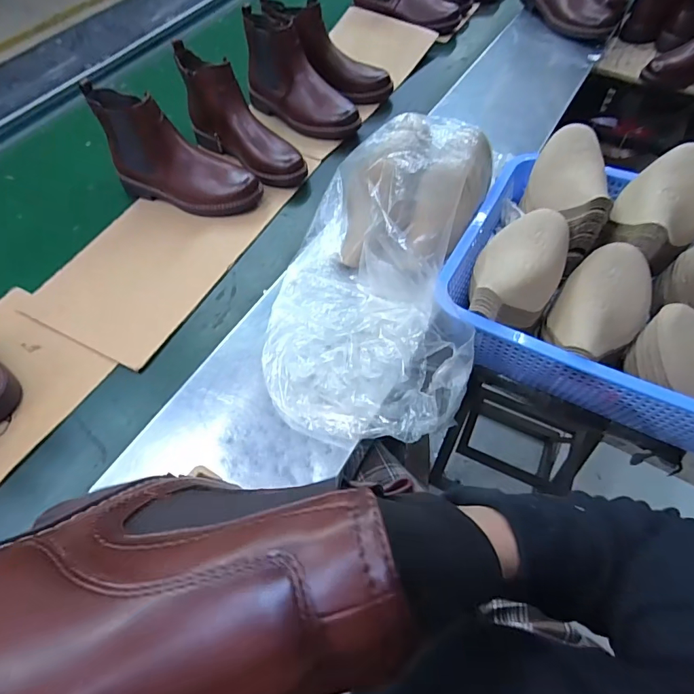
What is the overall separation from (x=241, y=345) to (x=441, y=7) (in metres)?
0.98

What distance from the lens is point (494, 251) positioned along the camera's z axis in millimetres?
583

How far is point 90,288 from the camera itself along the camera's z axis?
0.69 metres

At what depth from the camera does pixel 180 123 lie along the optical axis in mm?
997

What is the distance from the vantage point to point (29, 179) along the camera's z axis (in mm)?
833

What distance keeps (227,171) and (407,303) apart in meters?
0.39

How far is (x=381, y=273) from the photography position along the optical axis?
0.59 meters

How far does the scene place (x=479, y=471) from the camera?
1.21 m

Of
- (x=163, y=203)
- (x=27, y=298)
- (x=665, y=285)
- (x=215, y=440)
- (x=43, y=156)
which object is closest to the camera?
(x=215, y=440)

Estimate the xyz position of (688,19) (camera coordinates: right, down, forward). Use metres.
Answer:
(0.789, -0.756, 1.012)

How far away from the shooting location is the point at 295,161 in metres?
0.78

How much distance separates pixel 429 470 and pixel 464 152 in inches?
32.82

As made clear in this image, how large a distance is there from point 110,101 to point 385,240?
0.51m

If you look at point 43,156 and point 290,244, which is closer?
point 290,244

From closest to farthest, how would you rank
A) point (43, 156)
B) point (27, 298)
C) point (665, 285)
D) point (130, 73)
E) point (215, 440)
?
point (215, 440) < point (665, 285) < point (27, 298) < point (43, 156) < point (130, 73)

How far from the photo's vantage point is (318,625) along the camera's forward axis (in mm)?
134

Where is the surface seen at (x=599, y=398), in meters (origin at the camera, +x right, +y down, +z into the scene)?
(0.319, 0.066, 0.554)

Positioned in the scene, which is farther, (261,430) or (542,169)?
(542,169)

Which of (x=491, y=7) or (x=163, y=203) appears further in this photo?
(x=491, y=7)

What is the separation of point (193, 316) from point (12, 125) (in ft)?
2.18

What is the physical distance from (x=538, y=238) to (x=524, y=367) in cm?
16.8

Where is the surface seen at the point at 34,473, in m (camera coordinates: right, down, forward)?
(-0.380, 0.154, 0.534)

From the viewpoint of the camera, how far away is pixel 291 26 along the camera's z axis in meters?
0.79
